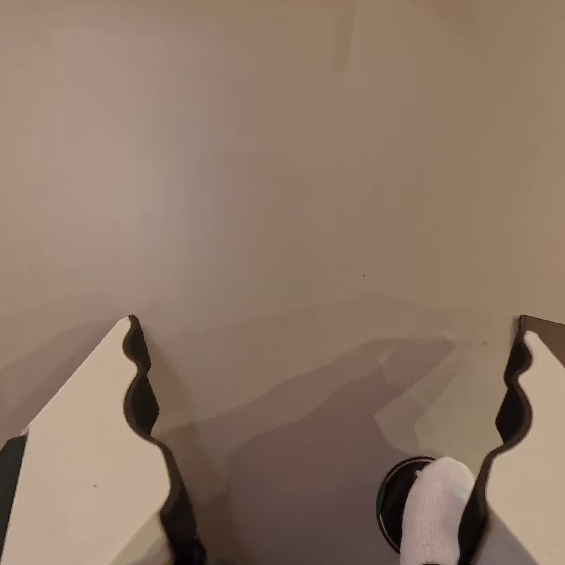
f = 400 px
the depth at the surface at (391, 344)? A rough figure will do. 16 cm
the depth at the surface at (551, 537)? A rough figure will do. 5 cm
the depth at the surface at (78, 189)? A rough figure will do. 17 cm
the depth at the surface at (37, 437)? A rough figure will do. 8 cm
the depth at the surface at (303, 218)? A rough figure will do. 18 cm
